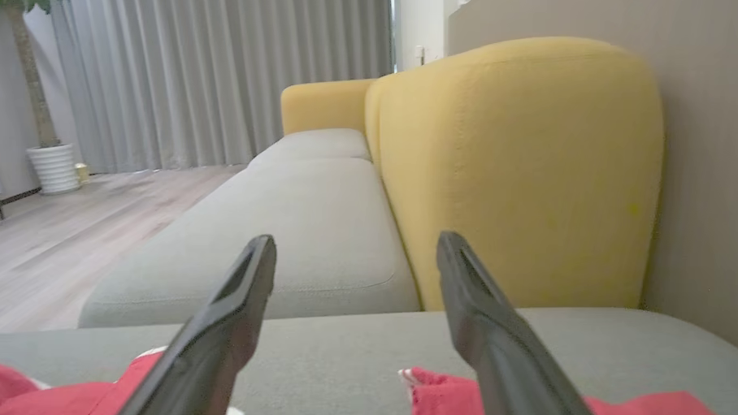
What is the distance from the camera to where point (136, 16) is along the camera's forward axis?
343.7cm

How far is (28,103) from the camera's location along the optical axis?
302.7cm

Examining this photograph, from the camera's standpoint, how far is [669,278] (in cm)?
57.5

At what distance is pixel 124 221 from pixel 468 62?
2.284 meters

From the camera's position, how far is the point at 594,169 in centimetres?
52.6

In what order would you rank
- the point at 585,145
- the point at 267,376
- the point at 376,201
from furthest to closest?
the point at 376,201 > the point at 585,145 > the point at 267,376

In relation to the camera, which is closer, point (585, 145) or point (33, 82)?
point (585, 145)

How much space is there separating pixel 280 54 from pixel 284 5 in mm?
408

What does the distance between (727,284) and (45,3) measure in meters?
4.013

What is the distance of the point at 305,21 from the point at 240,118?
41.36 inches

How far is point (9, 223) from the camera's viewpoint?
230.8cm

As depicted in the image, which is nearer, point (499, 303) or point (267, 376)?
point (499, 303)

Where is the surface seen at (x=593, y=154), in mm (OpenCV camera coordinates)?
(285, -67, 521)

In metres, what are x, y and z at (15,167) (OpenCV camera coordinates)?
(-2.697, -0.306, 2.880)

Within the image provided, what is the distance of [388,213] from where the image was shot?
0.997m

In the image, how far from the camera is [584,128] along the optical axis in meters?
0.513

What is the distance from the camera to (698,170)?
0.519 metres

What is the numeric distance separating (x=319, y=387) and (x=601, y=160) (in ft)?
1.451

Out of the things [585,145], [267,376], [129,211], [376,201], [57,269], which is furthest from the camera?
[129,211]

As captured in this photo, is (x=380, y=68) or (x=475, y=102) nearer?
(x=475, y=102)

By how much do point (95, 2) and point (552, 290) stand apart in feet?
14.200

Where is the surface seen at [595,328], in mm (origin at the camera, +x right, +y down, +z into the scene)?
(244, 131, 438)

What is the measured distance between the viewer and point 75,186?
123.74 inches
